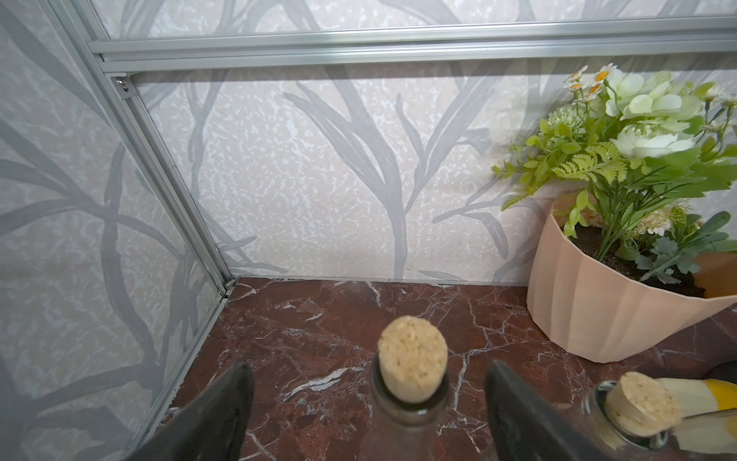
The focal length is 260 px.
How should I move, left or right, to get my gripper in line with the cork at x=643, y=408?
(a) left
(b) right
(b)
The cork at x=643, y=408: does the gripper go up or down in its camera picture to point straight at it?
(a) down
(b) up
(a)
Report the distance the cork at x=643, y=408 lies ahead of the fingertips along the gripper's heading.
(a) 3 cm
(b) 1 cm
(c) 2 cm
(b)
